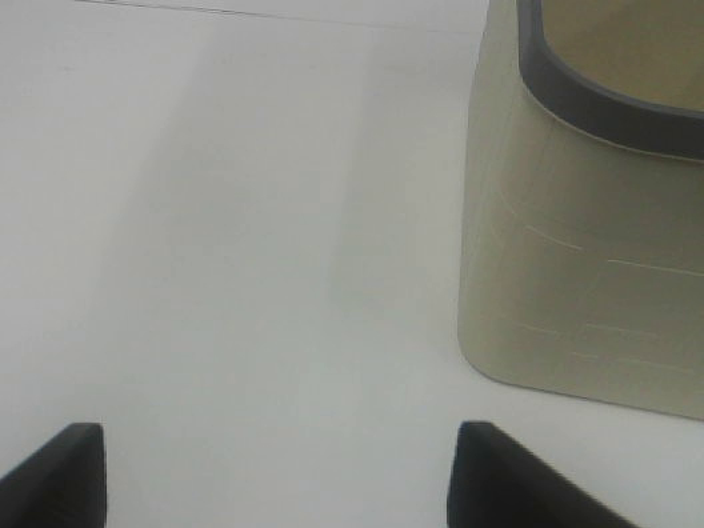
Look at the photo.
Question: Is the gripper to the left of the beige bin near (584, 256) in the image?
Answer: yes

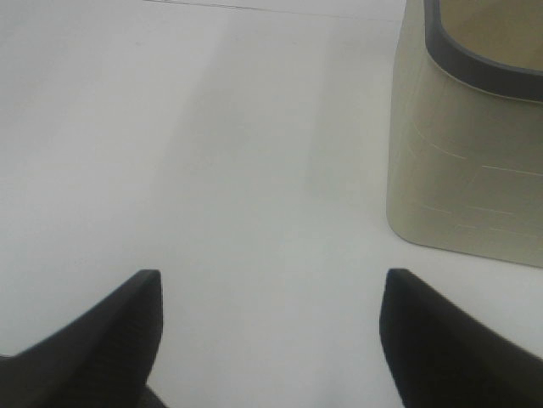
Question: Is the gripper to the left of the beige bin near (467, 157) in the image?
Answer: yes

